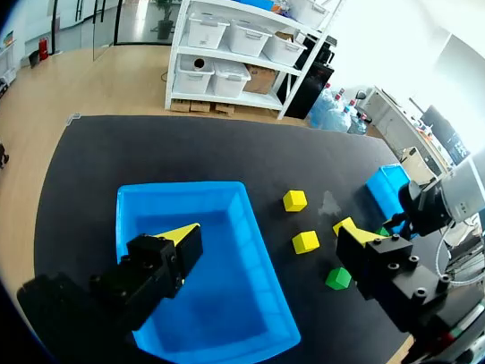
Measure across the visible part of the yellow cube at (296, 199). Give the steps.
Actual size ≈ 4.1 cm
Endpoints: (283, 203), (305, 198)
Size in the image = √((305 - 283)² + (203 - 198)²) = 23 px
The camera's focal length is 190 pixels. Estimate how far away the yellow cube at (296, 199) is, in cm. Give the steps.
Depth = focal length × actual size / size in the image = 190 × 4.1 / 23 = 33.9 cm
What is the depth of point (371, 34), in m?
2.015
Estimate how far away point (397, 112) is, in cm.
222.2
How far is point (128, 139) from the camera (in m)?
0.292
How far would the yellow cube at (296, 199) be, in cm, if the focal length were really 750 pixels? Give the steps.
Depth = focal length × actual size / size in the image = 750 × 4.1 / 23 = 133.7 cm
